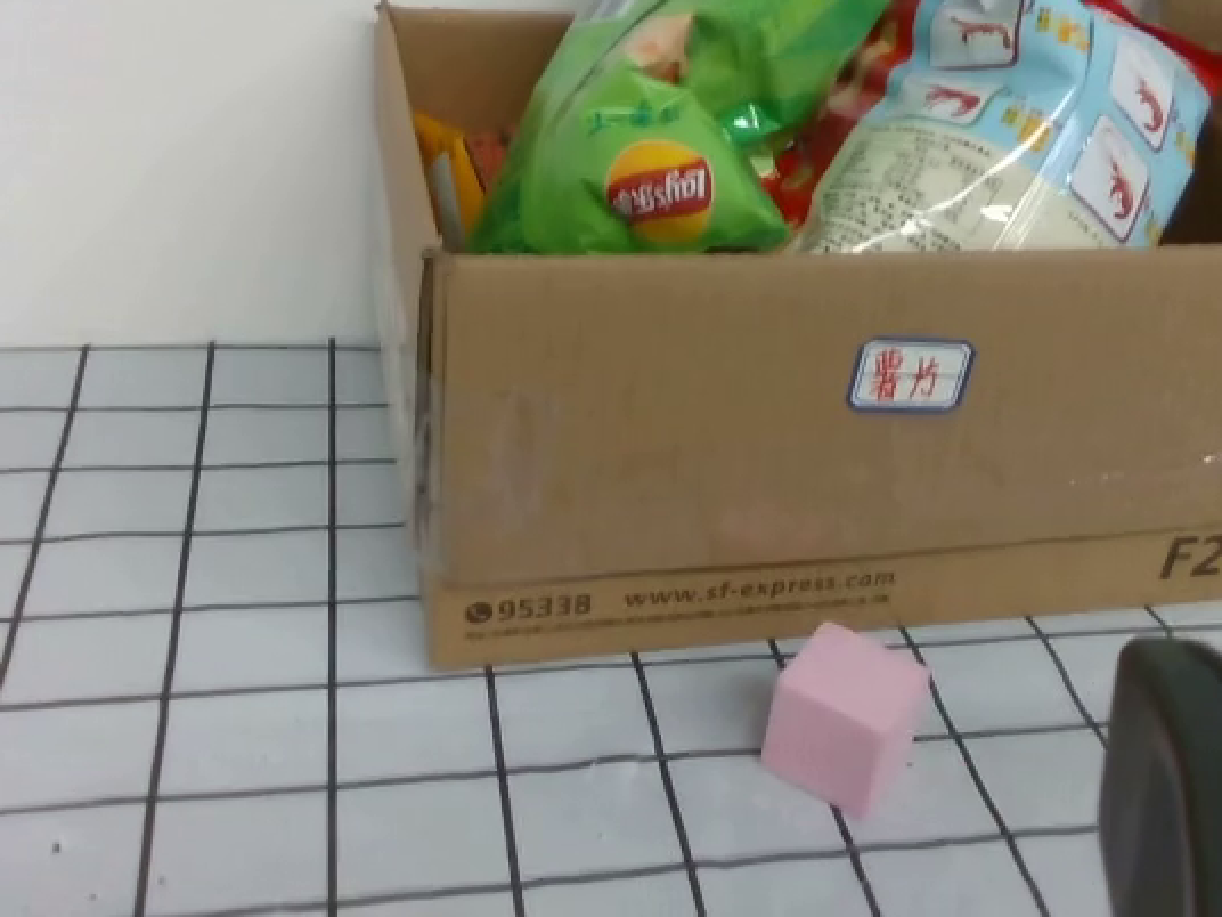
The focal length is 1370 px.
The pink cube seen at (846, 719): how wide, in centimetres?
4.3 cm
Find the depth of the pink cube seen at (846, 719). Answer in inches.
15.6 in
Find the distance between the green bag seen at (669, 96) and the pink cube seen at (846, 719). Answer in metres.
0.186 m
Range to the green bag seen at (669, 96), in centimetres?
39.5 cm
